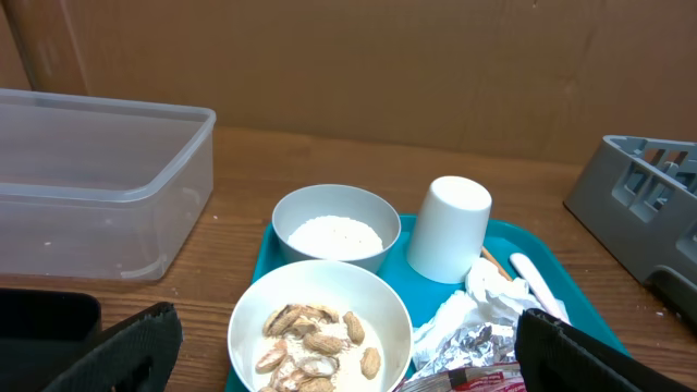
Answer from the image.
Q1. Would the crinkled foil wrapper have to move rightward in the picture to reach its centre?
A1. no

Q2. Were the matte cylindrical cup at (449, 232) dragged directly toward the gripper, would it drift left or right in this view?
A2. left

